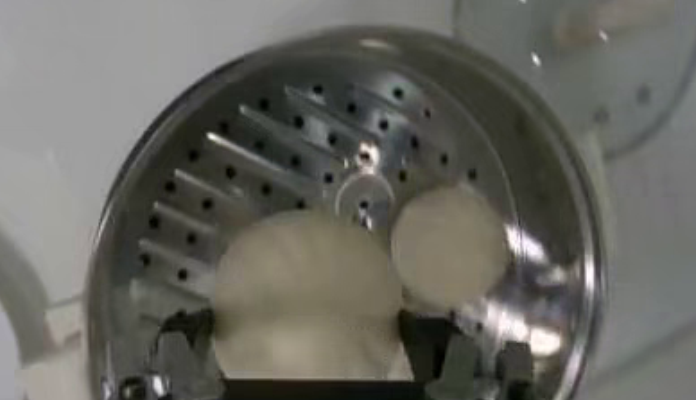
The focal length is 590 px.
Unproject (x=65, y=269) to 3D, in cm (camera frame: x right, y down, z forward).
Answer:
(-23.0, 5.7, 45.4)

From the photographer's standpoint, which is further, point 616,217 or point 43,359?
point 616,217

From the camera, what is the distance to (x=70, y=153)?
1.454 feet

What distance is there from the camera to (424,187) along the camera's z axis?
15.26 inches

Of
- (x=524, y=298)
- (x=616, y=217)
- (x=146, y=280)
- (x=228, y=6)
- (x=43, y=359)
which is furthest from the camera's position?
(x=616, y=217)

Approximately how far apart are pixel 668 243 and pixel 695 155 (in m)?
0.10

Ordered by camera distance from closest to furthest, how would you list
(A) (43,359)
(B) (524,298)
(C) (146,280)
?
(A) (43,359)
(C) (146,280)
(B) (524,298)

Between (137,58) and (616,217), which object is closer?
(137,58)

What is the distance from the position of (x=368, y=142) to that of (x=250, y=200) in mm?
83

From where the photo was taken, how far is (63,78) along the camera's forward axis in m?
0.43

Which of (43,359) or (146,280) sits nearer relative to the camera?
(43,359)

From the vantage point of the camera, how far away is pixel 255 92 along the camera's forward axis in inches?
13.50

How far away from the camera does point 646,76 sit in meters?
0.62

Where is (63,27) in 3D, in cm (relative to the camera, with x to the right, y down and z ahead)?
(-22.1, -13.4, 42.9)

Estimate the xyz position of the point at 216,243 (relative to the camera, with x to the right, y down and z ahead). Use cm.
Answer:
(-7.9, 2.6, 34.5)

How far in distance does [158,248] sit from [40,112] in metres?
0.19

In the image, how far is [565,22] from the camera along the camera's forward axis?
0.56m

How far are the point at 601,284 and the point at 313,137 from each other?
19.0 centimetres

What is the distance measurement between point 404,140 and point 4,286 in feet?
1.09

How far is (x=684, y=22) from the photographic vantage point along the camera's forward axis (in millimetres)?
630

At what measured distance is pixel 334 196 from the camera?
0.37 m

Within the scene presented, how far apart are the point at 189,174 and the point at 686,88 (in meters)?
0.55

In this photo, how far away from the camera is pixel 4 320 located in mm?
431
